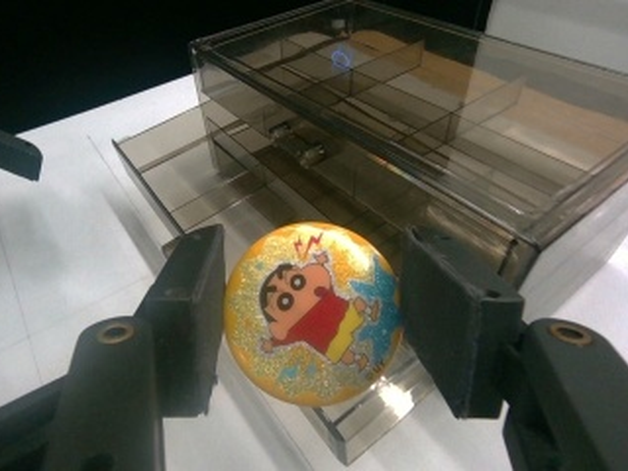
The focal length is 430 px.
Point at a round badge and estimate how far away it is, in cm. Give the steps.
Pixel: (313, 316)
Edges: (302, 223), (322, 405)
Size in the image = √((322 − 302)² + (405 − 223)²) = 183 px
Actual size ≈ 3.7 cm
Depth = focal length × actual size ÷ size in the image = 430 × 3.7 ÷ 183 = 8.7 cm
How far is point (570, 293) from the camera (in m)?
0.220
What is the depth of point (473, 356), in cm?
7.1
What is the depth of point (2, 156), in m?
0.257
